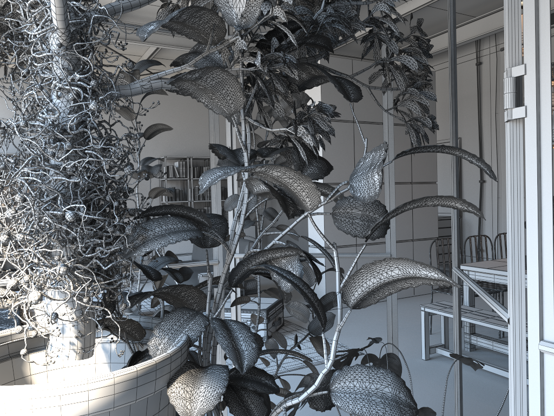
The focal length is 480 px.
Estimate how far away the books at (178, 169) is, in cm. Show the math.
Edge pixels: (178, 161), (179, 177)
Real size ~ 31.7 cm
Size in the image = sqrt((179 - 178)**2 + (177 - 161)**2) = 16 px
Depth = focal length * real size / size in the image = 480 * 31.7 / 16 = 951.0 cm
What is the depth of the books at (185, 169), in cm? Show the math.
Edge pixels: (184, 161), (185, 177)
Real size ~ 32.2 cm
Size in the image = sqrt((185 - 184)**2 + (177 - 161)**2) = 16 px
Depth = focal length * real size / size in the image = 480 * 32.2 / 16 = 966.0 cm
